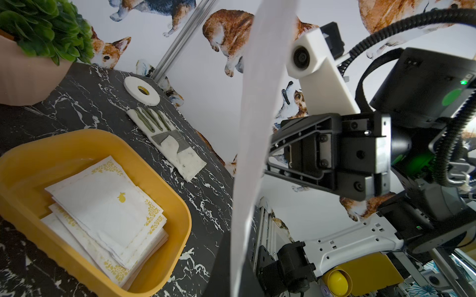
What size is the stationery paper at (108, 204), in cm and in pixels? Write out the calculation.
Actual span ≈ 15.4 cm
Endpoints: (78, 173), (147, 245)
Span in the image = √((147 − 78)² + (245 − 173)²) = 100 px
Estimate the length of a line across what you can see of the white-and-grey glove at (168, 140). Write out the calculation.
Actual span ≈ 25.3 cm
Endpoints: (140, 107), (197, 173)
Span in the image = √((197 − 140)² + (173 − 107)²) = 87 px
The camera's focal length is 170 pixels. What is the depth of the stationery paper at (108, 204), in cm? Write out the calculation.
Depth = focal length × actual span ÷ span in the image = 170 × 15.4 ÷ 100 = 26.2 cm
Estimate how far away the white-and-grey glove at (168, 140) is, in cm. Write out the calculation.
Depth = focal length × actual span ÷ span in the image = 170 × 25.3 ÷ 87 = 49.4 cm
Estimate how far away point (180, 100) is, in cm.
74.5
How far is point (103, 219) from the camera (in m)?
0.25
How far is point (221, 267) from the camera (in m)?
0.07
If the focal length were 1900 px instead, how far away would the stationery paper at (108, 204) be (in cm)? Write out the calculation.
Depth = focal length × actual span ÷ span in the image = 1900 × 15.4 ÷ 100 = 292.6 cm
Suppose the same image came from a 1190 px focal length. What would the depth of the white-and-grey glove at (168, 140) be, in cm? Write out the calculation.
Depth = focal length × actual span ÷ span in the image = 1190 × 25.3 ÷ 87 = 346.1 cm
